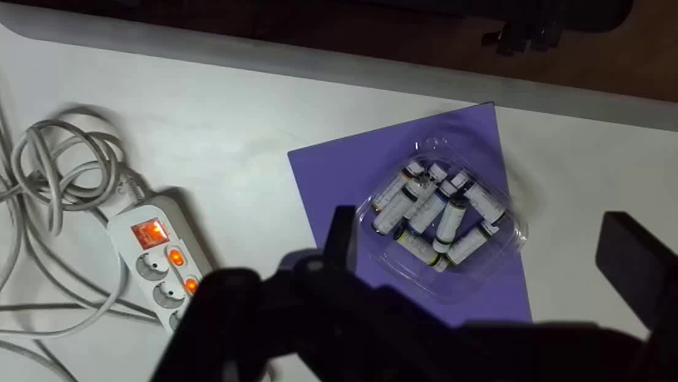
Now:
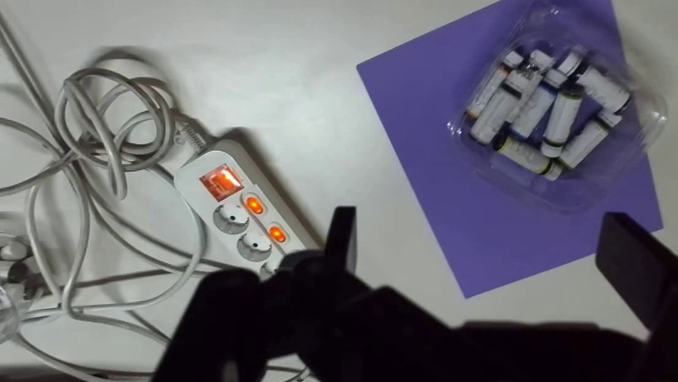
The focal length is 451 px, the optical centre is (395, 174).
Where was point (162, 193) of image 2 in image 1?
[94, 234]
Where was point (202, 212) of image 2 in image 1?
[127, 257]
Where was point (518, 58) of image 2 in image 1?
[419, 168]
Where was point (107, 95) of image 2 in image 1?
[63, 143]
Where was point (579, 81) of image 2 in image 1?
[465, 194]
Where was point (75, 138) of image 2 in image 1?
[25, 175]
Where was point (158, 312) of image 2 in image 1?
[64, 345]
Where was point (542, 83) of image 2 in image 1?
[437, 191]
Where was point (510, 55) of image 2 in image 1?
[412, 164]
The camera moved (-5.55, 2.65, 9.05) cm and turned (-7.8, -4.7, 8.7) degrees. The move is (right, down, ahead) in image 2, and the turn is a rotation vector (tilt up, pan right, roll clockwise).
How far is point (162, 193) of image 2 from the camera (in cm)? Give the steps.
Match in image 1: (94, 234)
Lens distortion: small
With the camera's turn undone = (94, 234) rotated by (7.8, 4.7, -8.7) degrees = (156, 210)
Disparity in y = 210 - 193 = 17 px
Pixels from centre = 210 - 174 = 36 px
Depth = (focal length * move down - pixels from centre * move ahead) / disparity = (451 * 2.65 - 36 * 9.05) / 17 = (1195.15 - 325.8) / 17 = 869.35 / 17 = 51.1 cm
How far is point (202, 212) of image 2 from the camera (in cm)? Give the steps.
Match in image 1: (127, 257)
Lens distortion: small
With the camera's turn undone = (127, 257) rotated by (7.8, 4.7, -8.7) degrees = (189, 227)
Disparity in y = 227 - 212 = 15 px
Pixels from centre = 227 - 174 = 53 px
Depth = (focal length * move down - pixels from centre * move ahead) / disparity = (451 * 2.65 - 53 * 9.05) / 15 = (1195.15 - 479.65) / 15 = 715.5 / 15 = 47.7 cm
